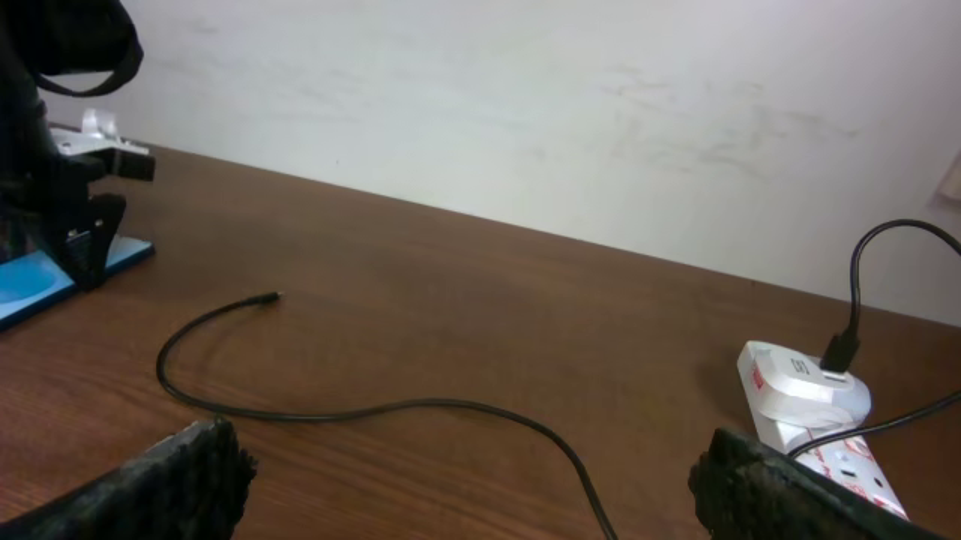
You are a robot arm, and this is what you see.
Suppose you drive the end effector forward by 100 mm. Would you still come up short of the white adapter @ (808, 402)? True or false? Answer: true
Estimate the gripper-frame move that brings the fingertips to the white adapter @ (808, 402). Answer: right by 220 mm, down by 144 mm, forward by 185 mm
